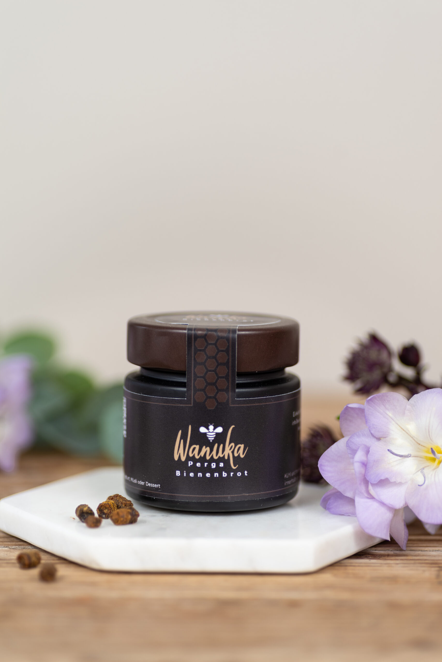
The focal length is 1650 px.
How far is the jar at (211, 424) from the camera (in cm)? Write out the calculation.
Endpoints: (222, 313), (222, 511)
True span ≈ 7.4 cm
Span in pixels = 511 − 313 = 198 px
Depth = focal length × true span ÷ span in pixels = 1650 × 7.4 ÷ 198 = 61.7 cm
